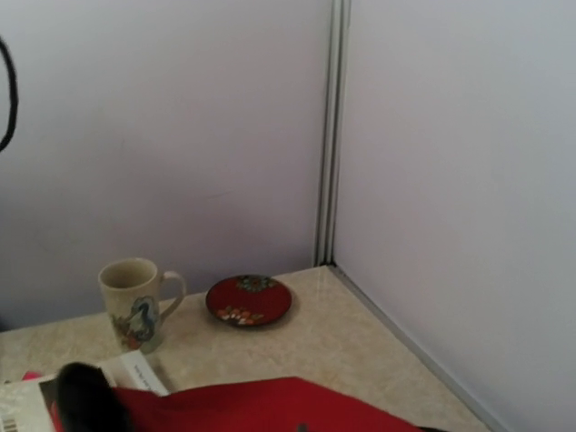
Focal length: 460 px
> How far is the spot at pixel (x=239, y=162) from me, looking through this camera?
89.0 cm
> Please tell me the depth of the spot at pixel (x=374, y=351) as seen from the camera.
75.8 cm
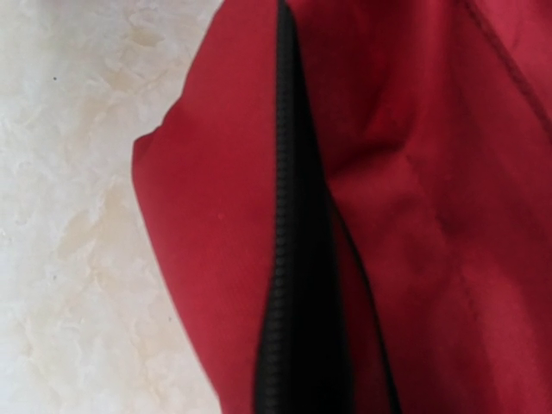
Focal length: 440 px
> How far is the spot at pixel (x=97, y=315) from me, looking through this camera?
21.7 cm
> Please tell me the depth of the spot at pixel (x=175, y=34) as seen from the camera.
27.5 cm
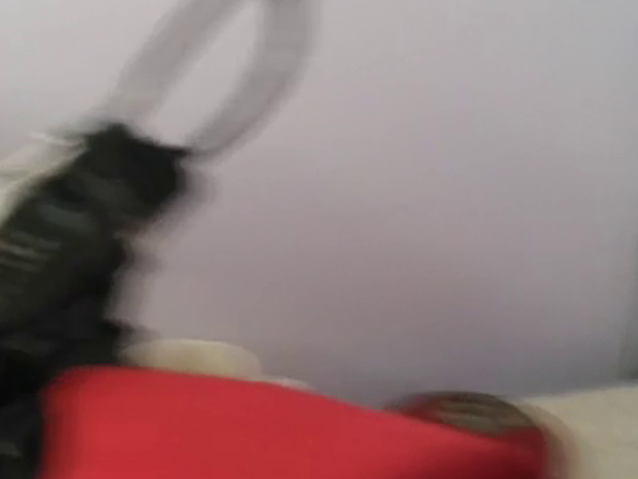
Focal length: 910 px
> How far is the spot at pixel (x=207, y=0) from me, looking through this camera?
66.7 cm
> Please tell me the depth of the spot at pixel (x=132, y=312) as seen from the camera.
76.2 cm
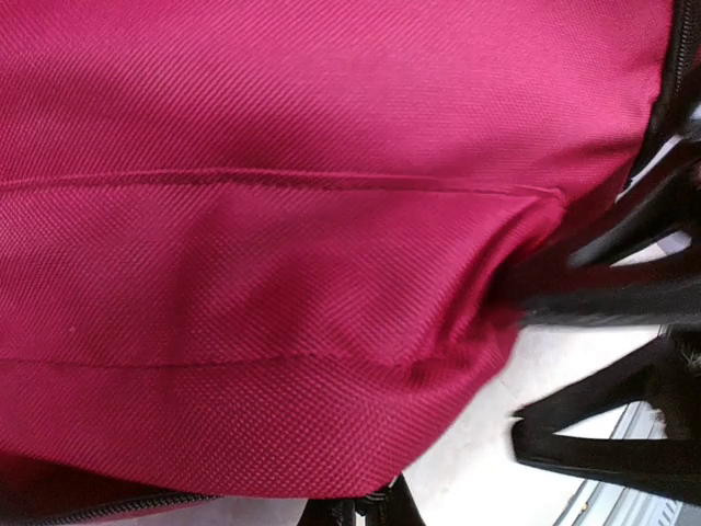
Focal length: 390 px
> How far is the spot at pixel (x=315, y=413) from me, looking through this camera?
6.4 cm
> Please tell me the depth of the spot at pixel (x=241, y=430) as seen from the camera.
6.4 cm
